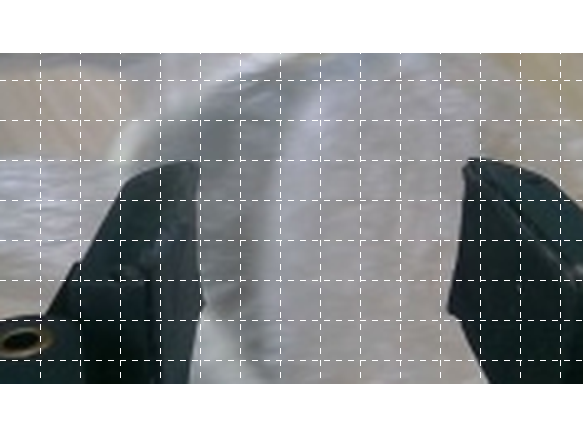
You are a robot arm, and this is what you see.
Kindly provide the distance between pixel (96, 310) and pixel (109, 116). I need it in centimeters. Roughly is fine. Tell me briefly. The estimated distance from pixel (109, 116) to pixel (96, 310) is 33 cm.
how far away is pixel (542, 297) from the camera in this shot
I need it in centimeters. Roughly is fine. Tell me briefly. The camera's distance to pixel (542, 297) comes out to 8 cm.
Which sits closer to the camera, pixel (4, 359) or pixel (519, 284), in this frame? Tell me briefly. Depth-wise, of pixel (4, 359) and pixel (519, 284), the nearer is pixel (4, 359).
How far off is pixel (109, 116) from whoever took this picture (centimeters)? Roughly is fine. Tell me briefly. The distance between the lens and pixel (109, 116) is 38 cm.
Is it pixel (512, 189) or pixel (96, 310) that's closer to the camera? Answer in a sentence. Checking pixel (512, 189) against pixel (96, 310), the one with less depth is pixel (96, 310).
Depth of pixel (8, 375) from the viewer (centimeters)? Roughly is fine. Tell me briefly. In camera coordinates, pixel (8, 375) has a depth of 6 cm.
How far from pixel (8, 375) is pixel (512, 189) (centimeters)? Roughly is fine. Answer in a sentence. Measured in 3D, the distance from pixel (512, 189) to pixel (8, 375) is 6 cm.
